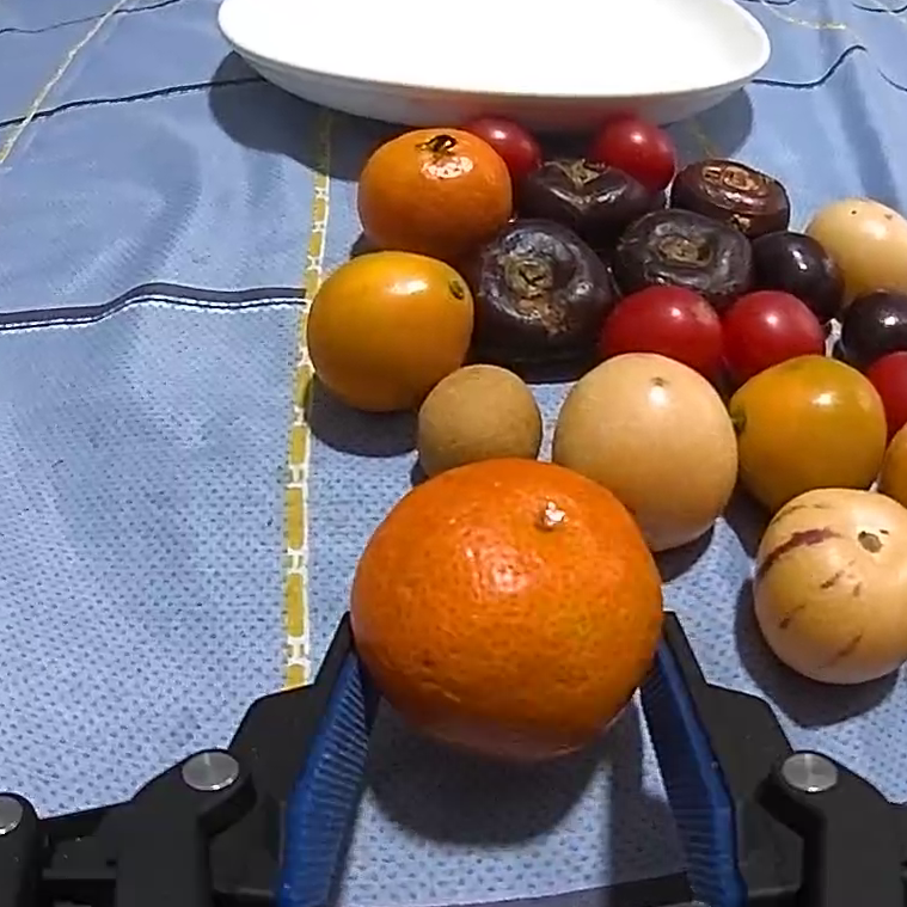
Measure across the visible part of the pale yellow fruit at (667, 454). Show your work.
True size ≈ 3.9 cm
Opposite edges: (583, 378), (725, 506)
Size in pixels = √((725 - 583)² + (506 - 378)²) = 191 px
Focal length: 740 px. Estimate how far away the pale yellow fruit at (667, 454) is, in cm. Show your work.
Distance from the camera = focal length × true size / size in pixels = 740 × 3.9 / 191 = 15.1 cm
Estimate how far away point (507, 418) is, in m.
0.15
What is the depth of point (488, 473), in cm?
10.7
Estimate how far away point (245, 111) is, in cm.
27.9
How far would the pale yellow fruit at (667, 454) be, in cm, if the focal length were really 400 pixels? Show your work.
Distance from the camera = focal length × true size / size in pixels = 400 × 3.9 / 191 = 8.2 cm
